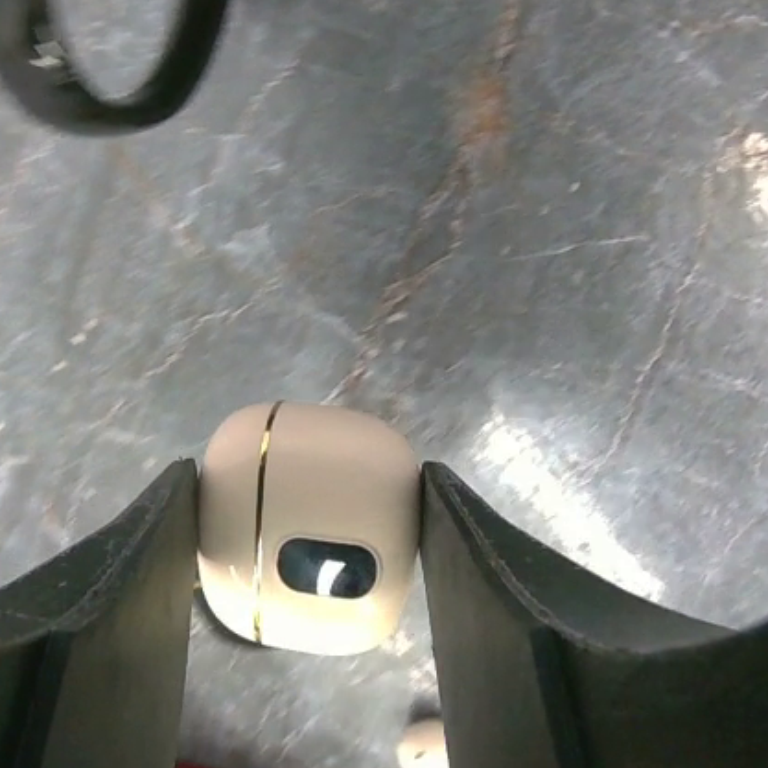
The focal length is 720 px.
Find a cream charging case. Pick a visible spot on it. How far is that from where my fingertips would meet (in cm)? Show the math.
Where the fingertips would meet: pixel (313, 478), depth ≈ 14.9 cm
Cream charging case: pixel (304, 549), depth ≈ 13.4 cm
Forward = object depth - fingertip depth = 13.4 - 14.9 = -1.5 cm
Right of the fingertips ≈ -0.1 cm
Down from the fingertips ≈ 1.1 cm
Straight-line distance = sqrt(forward^2 + right^2 + down^2) = sqrt((-1.5)^2 + (-0.1)^2 + 1.1^2) = 1.9 cm
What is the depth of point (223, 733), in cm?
25.7
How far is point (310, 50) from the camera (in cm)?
16.8
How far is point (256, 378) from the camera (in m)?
0.203
